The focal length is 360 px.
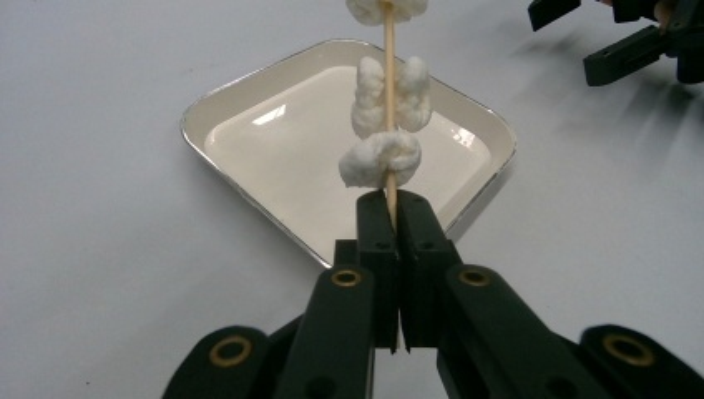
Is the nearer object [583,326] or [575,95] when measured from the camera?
[583,326]

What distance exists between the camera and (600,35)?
14.01 inches

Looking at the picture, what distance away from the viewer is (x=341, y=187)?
0.195 meters

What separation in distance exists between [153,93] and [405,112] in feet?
0.632

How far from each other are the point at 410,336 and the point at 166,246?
0.428ft

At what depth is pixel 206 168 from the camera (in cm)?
19.5

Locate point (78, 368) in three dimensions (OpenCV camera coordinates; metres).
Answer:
(-0.100, 0.061, 0.130)

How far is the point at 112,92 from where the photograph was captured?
0.225 meters

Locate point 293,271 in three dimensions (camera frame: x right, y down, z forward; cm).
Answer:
(-2.7, 3.3, 16.3)

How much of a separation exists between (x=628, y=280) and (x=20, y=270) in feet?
0.919

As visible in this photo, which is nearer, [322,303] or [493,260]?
[322,303]

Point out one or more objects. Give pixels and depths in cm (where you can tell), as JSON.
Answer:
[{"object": "cream tray", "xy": [249, 82], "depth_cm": 21.9}, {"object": "wooden skewer", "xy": [387, 57]}]

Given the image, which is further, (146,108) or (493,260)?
(146,108)

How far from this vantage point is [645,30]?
226mm

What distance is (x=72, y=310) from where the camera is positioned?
0.466ft

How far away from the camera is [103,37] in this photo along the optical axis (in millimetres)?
260

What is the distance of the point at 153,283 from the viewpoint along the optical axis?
0.153 metres

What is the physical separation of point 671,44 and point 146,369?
0.325 meters
